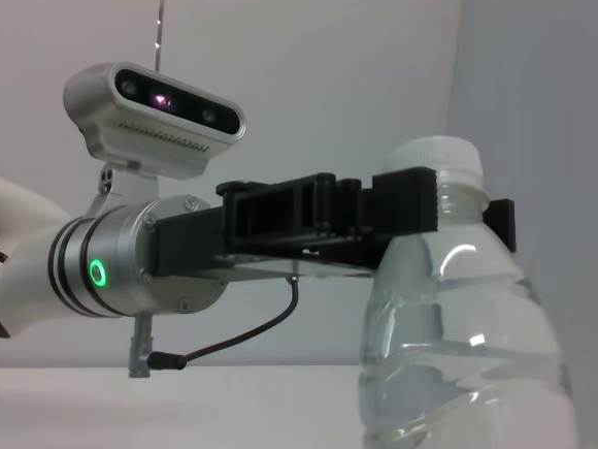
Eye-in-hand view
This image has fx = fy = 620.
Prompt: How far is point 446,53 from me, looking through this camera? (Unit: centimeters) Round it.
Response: 84 cm

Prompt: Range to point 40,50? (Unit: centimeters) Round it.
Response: 67 cm

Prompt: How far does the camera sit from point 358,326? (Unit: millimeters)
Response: 839 mm

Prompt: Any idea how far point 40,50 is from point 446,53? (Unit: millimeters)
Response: 501 mm

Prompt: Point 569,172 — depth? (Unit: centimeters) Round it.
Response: 63 cm

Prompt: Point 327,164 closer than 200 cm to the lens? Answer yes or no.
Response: yes

